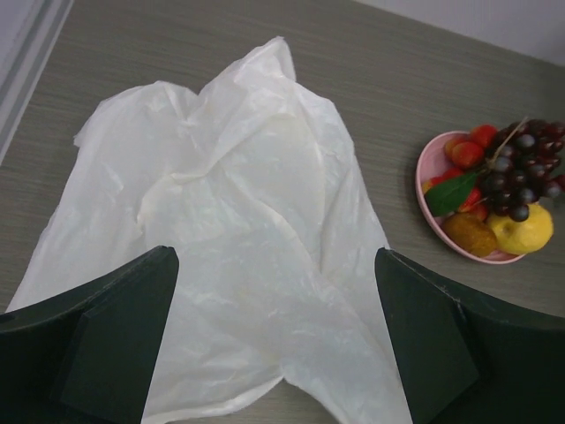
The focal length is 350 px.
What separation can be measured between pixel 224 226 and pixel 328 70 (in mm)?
327

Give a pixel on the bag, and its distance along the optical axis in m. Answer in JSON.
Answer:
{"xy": [247, 194], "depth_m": 0.320}

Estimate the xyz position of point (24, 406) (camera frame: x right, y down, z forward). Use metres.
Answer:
(-0.049, 0.036, 0.065)

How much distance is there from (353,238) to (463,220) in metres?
0.179

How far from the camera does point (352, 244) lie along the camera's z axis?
1.119ft

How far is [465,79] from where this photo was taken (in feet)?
1.939

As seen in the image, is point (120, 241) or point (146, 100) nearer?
point (120, 241)

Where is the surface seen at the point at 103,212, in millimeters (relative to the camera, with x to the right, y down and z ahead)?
(-160, -1, 306)

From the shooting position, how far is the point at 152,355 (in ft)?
0.401

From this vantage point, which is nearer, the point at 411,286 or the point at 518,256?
the point at 411,286

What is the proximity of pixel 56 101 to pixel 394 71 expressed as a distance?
0.480 m

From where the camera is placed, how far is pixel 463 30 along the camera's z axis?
2.051 ft

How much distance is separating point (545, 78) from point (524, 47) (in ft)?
0.230

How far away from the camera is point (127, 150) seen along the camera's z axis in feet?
1.059

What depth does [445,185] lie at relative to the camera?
17.42 inches

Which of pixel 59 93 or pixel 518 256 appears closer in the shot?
pixel 59 93

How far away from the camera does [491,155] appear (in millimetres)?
437

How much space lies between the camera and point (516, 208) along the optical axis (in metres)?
0.397
